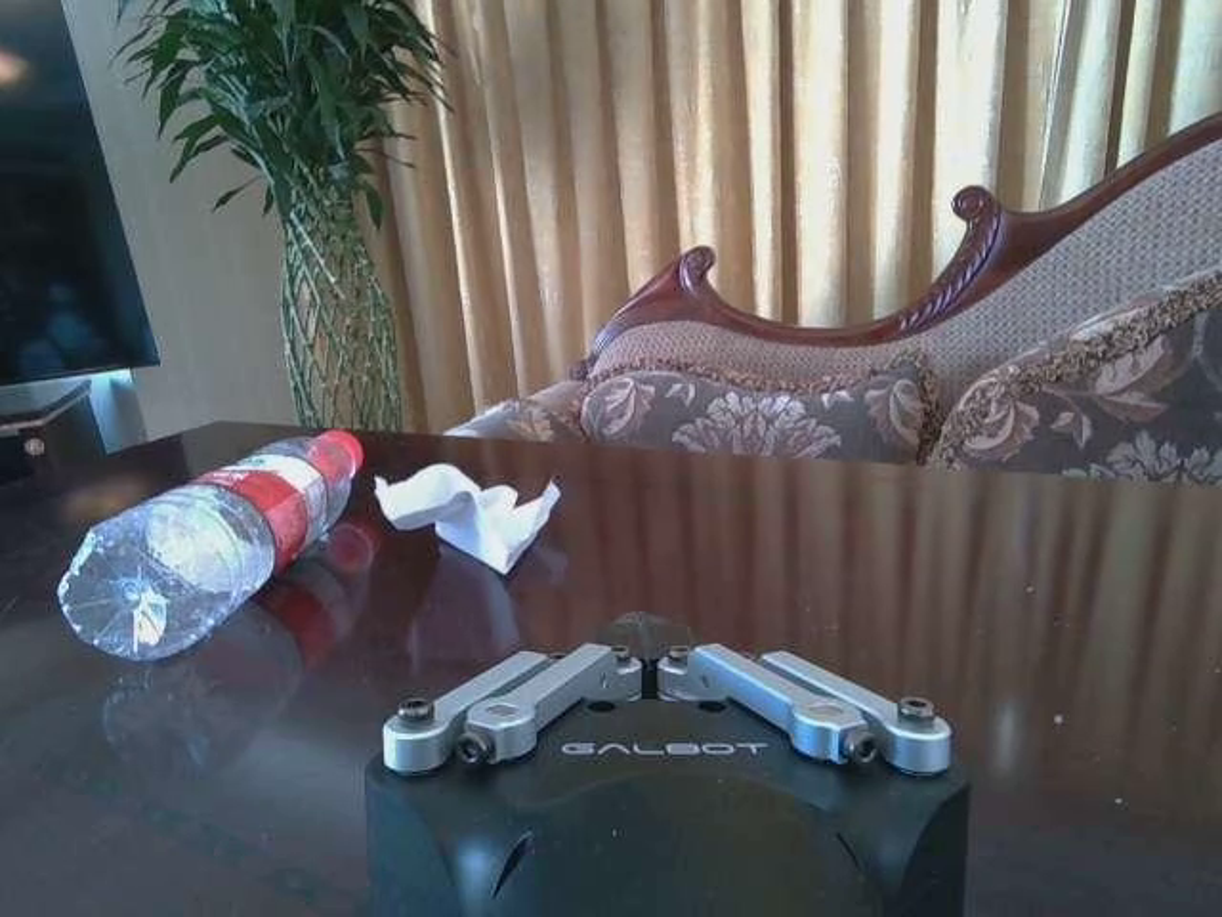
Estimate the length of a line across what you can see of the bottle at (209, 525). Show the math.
Physical size ≈ 5.9 cm
Endpoints: (189, 484), (247, 600)
Size in pixels = √((247 − 189)² + (600 − 484)²) = 130 px
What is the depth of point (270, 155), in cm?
188.1
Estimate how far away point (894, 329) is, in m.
1.536
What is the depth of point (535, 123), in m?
2.327
